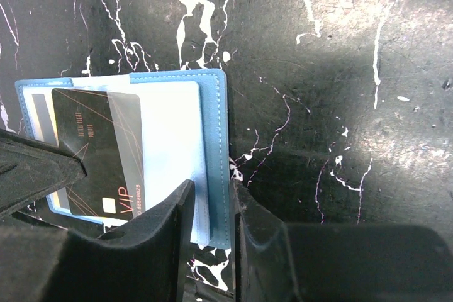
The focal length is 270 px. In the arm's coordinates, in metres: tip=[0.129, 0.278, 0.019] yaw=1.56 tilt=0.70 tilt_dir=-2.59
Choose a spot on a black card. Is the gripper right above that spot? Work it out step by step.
Black card: at (105, 145)
Where the gripper would land: (215, 181)
Error right in the image ≈ -0.071 m
Error up in the image ≈ 0.016 m
Image right, in the arm's axes = (cos(yaw), sin(yaw)) = (cos(1.56), sin(1.56)) = (0.011, 1.000)
Image up, in the arm's axes = (-sin(yaw), cos(yaw)) = (-1.000, 0.011)
Move = error right × image right + error up × image up = -0.071 × (0.011, 1.000) + 0.016 × (-1.000, 0.011) = (-0.017, -0.071) m
Goal = tip + move = (0.129, 0.278) + (-0.017, -0.071) = (0.112, 0.207) m
Distance to move = √((-0.017)² + (-0.071)²) = 0.073 m
Lined up (within 0.02 m)? 0.073 ≥ 0.02, so no
